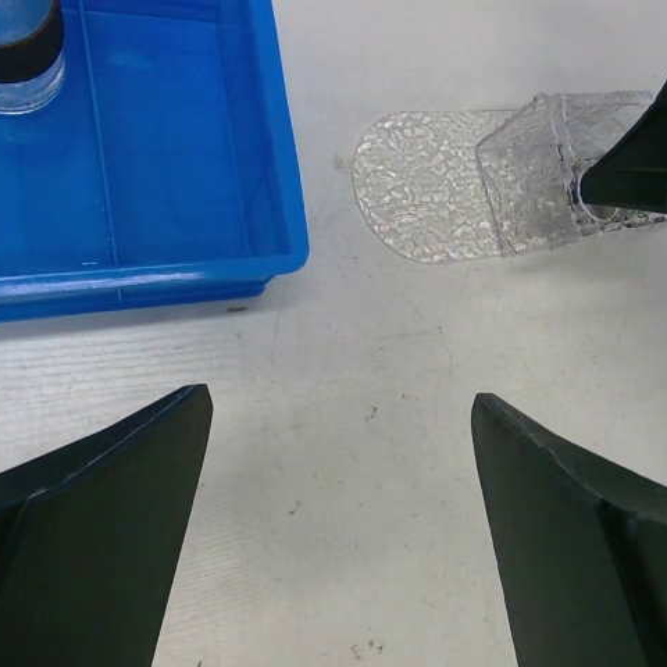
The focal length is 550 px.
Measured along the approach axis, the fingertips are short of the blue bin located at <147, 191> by 19.6 cm.
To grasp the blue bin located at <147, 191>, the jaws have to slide left.
